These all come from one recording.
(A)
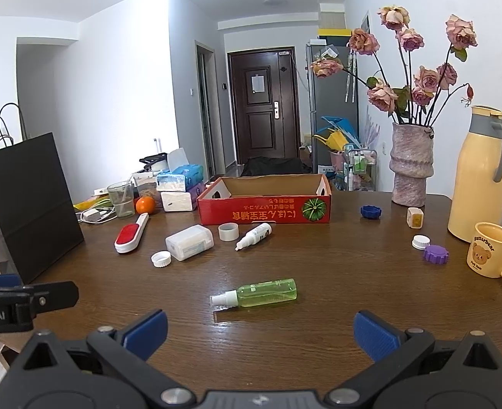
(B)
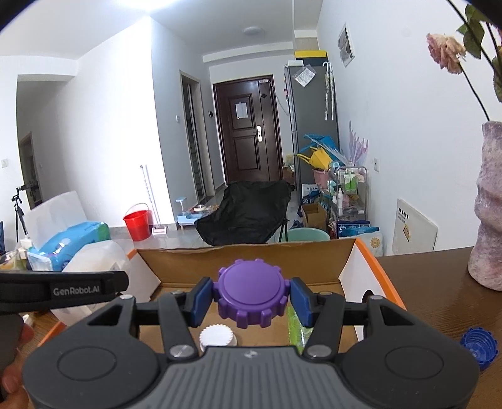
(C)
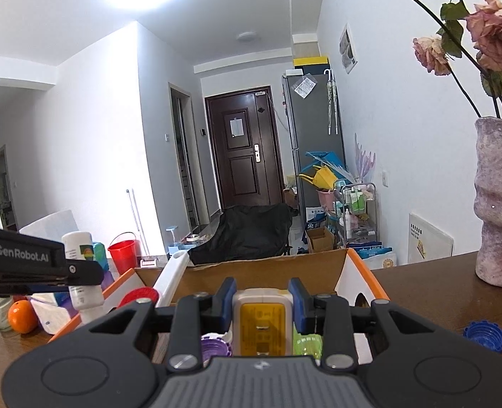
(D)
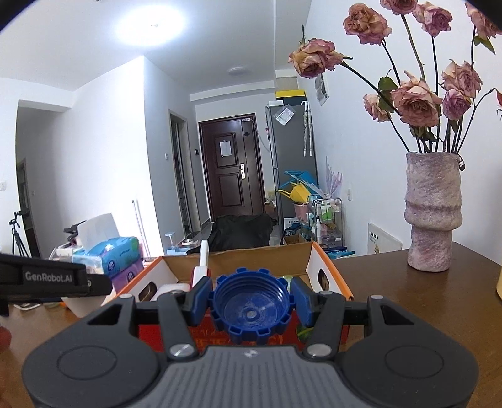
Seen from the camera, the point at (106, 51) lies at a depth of 177.8 centimetres.
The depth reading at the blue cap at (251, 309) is 13.2 centimetres.
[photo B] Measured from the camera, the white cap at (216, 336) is 22.9 centimetres away.
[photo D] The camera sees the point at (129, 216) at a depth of 268.1 centimetres.
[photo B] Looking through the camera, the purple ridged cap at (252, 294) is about 13.2 centimetres away.
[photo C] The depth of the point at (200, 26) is 283.0 centimetres.
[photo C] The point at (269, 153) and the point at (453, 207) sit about 392.5 centimetres from each other.
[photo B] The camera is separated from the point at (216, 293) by 13.4 centimetres.
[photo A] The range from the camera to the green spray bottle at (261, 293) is 40.9 centimetres.
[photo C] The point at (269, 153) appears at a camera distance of 458.4 centimetres.
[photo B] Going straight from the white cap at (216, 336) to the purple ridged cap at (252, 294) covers 13.0 centimetres.
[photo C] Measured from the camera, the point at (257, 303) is 10.7 centimetres away.
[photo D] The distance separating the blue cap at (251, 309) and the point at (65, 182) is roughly 387.8 centimetres.
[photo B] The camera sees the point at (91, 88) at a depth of 213.1 centimetres.
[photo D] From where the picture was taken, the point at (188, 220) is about 385.1 centimetres away.
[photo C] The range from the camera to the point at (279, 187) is 465.4 centimetres.
